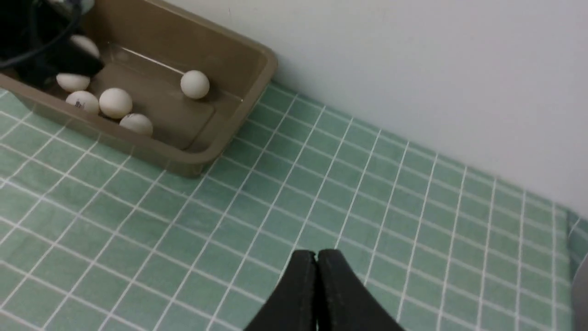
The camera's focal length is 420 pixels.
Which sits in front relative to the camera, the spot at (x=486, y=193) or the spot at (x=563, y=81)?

The spot at (x=563, y=81)

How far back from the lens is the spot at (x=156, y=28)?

590 mm

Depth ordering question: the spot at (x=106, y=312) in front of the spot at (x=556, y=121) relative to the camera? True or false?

True

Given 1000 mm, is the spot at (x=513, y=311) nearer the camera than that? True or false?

True

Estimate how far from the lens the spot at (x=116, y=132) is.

444 mm

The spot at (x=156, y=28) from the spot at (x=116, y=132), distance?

218 mm

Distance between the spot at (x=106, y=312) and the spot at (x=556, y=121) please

538 mm

